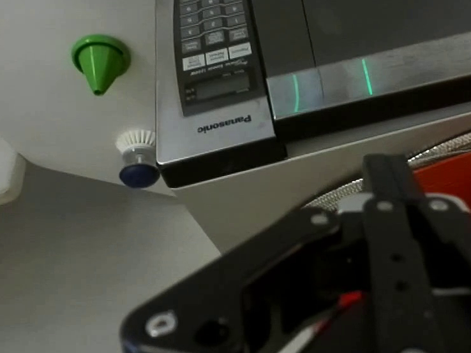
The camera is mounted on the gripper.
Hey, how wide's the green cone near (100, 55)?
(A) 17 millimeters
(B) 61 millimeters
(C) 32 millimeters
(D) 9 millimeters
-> B
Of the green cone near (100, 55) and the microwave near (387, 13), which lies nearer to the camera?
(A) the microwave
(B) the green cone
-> A
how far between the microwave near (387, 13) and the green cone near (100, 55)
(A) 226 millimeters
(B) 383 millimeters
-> B
